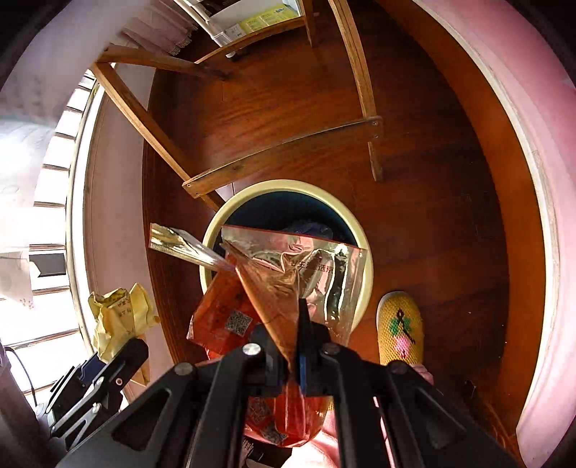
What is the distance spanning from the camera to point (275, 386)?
0.221 feet

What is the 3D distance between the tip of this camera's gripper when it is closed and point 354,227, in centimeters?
15.2

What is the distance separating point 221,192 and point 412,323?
0.575m

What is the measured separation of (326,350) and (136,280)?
0.628 m

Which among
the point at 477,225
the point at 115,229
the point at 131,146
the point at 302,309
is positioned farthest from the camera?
the point at 131,146

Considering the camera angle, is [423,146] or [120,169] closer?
[423,146]

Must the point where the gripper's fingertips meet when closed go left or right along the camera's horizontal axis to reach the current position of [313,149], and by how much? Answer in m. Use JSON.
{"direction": "right", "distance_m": 0.043}

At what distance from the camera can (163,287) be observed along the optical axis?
2.017ft

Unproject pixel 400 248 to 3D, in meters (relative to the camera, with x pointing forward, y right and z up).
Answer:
(0.453, 0.251, -0.002)

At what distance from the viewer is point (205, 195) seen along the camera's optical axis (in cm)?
47.0

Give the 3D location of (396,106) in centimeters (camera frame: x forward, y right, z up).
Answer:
(43.5, 28.2, 36.9)

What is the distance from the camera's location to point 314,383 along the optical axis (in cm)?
6.7

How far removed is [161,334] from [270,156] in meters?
0.591

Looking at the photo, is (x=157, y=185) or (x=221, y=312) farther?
(x=157, y=185)

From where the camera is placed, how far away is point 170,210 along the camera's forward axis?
2.138ft

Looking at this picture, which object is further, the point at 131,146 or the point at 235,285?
the point at 131,146

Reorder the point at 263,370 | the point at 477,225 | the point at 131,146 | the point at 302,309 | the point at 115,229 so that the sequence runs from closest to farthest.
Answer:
the point at 263,370
the point at 302,309
the point at 477,225
the point at 115,229
the point at 131,146

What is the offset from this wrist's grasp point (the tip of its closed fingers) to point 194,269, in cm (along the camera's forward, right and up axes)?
(49.4, -28.5, -2.8)

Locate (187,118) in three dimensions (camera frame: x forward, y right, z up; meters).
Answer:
(0.643, -0.370, 0.470)

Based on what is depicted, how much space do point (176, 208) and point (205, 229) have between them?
0.143m

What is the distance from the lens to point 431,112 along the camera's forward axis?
0.405m

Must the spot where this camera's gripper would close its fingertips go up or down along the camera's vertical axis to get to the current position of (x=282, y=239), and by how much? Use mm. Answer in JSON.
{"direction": "up", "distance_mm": 41}

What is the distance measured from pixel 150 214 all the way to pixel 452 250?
86.7 centimetres

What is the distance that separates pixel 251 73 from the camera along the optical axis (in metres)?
0.567

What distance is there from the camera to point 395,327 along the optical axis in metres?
0.399

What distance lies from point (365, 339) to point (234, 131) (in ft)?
2.236

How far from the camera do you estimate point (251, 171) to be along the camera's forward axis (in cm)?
40.6
